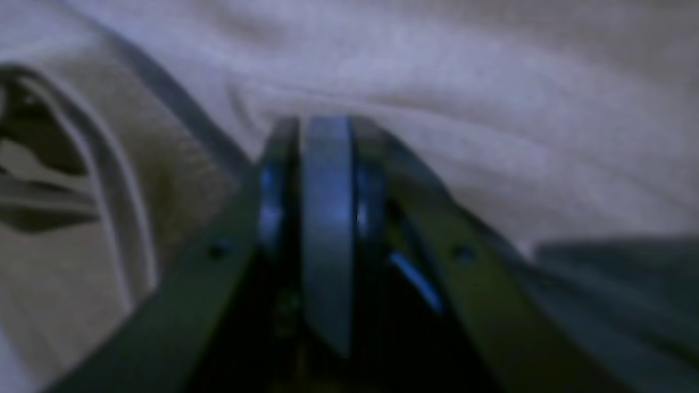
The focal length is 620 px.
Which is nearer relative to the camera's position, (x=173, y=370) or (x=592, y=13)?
(x=173, y=370)

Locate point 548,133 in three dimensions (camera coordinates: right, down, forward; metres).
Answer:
(0.036, -0.012, 0.115)

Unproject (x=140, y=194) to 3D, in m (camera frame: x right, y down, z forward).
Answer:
(-0.042, 0.000, 0.125)

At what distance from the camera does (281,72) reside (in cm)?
12.8

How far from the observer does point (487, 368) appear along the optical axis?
65mm

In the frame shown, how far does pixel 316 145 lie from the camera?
0.328 ft

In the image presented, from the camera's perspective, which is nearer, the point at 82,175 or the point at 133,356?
the point at 133,356

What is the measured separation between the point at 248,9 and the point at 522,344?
93 mm

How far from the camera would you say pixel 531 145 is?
116 mm

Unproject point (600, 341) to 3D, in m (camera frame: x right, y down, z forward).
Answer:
(0.045, 0.026, 0.114)

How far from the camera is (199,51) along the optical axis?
0.132m

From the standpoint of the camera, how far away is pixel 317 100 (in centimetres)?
12.6

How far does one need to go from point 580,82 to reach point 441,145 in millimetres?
28

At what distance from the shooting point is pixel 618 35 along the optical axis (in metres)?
0.115

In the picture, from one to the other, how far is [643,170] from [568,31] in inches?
1.15

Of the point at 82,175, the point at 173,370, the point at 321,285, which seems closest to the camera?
the point at 173,370

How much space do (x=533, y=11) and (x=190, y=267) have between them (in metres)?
0.080

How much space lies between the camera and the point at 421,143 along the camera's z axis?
0.120 meters

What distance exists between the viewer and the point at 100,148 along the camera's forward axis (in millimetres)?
127

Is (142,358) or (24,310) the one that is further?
(24,310)

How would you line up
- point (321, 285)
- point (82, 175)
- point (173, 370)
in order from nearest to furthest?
point (173, 370) → point (321, 285) → point (82, 175)

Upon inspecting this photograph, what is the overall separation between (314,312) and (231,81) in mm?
57

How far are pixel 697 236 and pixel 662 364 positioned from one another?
0.024 metres
